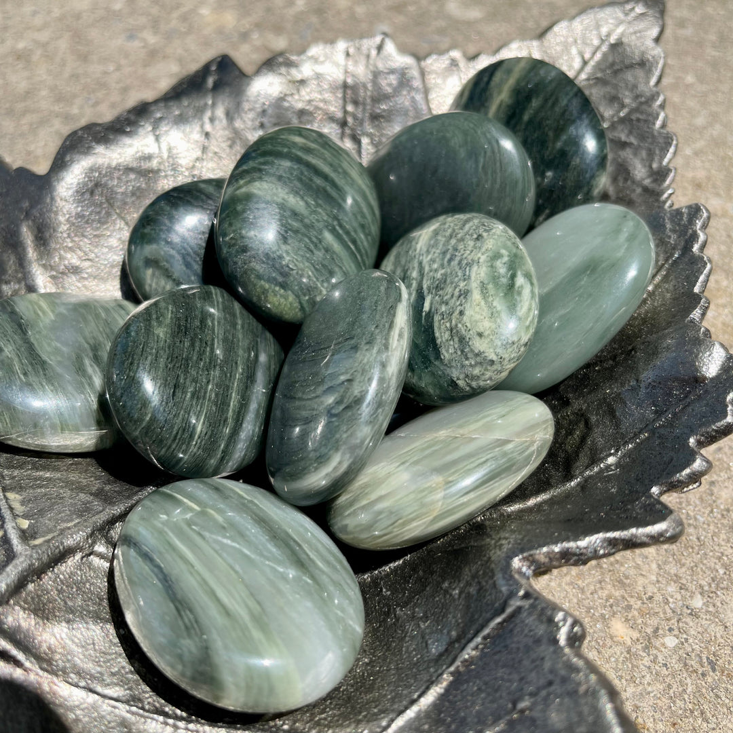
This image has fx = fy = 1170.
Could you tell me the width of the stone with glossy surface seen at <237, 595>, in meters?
0.035 meters

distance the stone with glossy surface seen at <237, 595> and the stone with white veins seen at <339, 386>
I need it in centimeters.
4.0 centimeters

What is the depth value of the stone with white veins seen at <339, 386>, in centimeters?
20.3 centimeters

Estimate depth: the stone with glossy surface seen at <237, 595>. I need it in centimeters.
19.3 centimeters

